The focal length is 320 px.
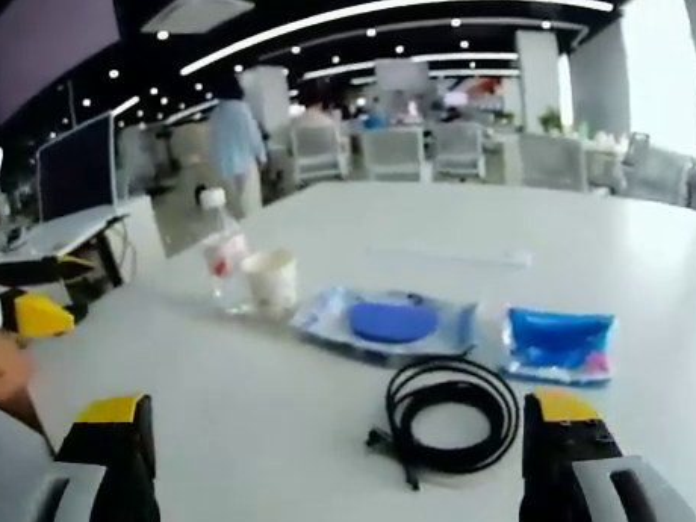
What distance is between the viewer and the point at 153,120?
4331 mm

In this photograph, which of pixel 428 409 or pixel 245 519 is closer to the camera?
pixel 245 519

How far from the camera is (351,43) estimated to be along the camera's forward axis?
488.8cm

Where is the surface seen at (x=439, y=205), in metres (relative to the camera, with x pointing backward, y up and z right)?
(-0.821, 0.148, 0.243)

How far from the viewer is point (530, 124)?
434.1cm

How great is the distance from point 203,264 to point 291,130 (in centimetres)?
242.0

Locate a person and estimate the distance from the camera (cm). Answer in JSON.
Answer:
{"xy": [236, 142], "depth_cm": 247.3}

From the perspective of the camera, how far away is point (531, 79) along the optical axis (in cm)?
401.1

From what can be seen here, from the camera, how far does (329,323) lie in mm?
385

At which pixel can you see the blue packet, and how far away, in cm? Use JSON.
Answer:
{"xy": [560, 341], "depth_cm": 27.6}

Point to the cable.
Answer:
(451, 416)

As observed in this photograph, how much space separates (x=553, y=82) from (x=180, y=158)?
6252 mm

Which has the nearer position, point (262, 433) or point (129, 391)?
point (262, 433)

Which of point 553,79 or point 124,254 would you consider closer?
point 124,254

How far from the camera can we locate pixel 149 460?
70mm

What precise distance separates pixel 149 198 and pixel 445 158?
8.301 ft

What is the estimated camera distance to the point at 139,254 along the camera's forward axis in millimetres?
1786

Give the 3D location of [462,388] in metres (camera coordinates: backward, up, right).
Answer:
(-0.264, -0.116, 0.105)

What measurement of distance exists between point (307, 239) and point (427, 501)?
571 millimetres

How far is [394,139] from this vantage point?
2.387 meters
